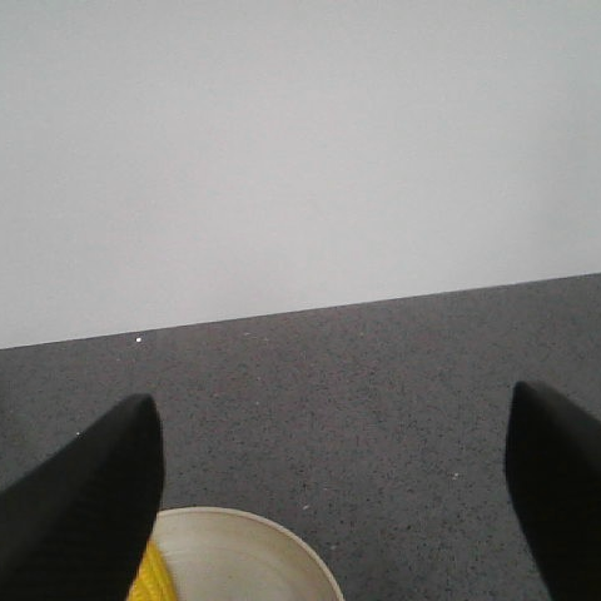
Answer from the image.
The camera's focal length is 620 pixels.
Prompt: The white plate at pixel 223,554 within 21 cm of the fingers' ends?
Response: no

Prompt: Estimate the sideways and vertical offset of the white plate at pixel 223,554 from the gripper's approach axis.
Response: 6.1 cm left / 21.5 cm down

